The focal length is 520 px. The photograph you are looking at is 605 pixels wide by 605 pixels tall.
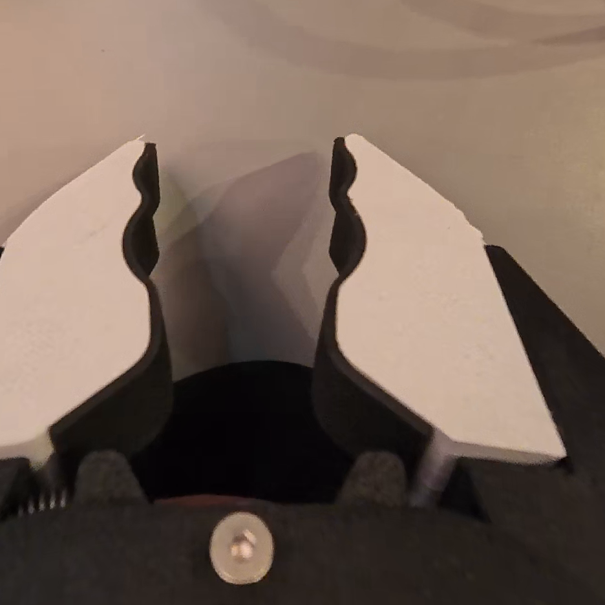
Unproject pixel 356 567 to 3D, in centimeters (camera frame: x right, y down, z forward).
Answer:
(0.4, 2.3, 5.5)

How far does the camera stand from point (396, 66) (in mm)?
134

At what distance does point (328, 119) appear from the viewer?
5.32 inches

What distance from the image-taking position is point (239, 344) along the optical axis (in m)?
0.143

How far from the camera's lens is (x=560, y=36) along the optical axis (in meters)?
0.135

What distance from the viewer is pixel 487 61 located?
0.135 m

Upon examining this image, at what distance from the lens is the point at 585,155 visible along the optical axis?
0.455 feet

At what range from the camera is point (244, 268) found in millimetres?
139

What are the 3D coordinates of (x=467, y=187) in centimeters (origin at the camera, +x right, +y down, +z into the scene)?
(4.3, -3.2, 14.0)

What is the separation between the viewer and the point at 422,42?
0.438 feet

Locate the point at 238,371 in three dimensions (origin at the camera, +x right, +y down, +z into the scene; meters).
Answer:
(-0.018, 0.016, 0.144)

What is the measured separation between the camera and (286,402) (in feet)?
0.480
